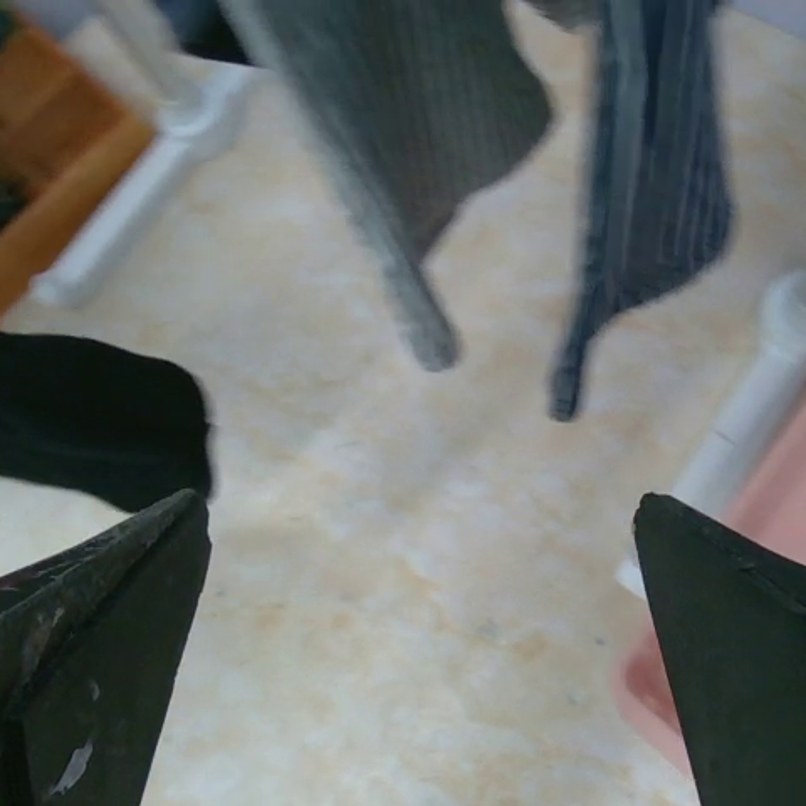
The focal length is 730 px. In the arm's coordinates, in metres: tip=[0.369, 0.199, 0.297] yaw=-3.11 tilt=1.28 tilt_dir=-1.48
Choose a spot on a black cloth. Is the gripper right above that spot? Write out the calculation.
Black cloth: at (66, 412)
Where the gripper would land: (538, 640)
Error right in the image ≈ -0.132 m
Error up in the image ≈ 0.052 m
Image right, in the arm's axes = (cos(yaw), sin(yaw)) = (cos(-3.11), sin(-3.11)) = (-1.000, -0.032)
Image up, in the arm's axes = (-sin(yaw), cos(yaw)) = (0.032, -1.000)
Move = error right × image right + error up × image up = -0.132 × (-1.000, -0.032) + 0.052 × (0.032, -1.000) = (0.134, -0.048) m
Goal = tip + move = (0.369, 0.199) + (0.134, -0.048) = (0.503, 0.151) m
Distance to move = √(0.134² + (-0.048)²) = 0.142 m
Lined up (within 0.02 m)? 0.142 ≥ 0.02, so no
